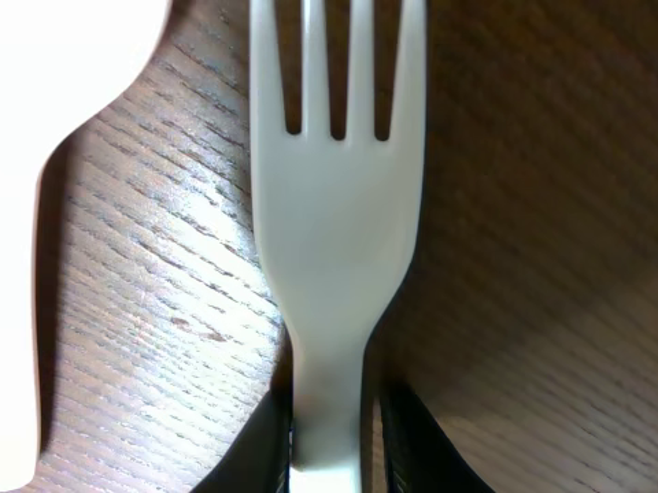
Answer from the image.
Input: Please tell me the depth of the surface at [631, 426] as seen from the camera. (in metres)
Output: Approx. 0.09 metres.
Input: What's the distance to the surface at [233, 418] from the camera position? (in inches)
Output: Approx. 4 inches.
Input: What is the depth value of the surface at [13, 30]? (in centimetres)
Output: Approx. 6 centimetres.
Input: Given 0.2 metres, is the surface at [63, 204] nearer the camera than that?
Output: Yes.
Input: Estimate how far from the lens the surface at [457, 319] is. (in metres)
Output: Approx. 0.08 metres.
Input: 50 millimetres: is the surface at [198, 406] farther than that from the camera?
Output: Yes.
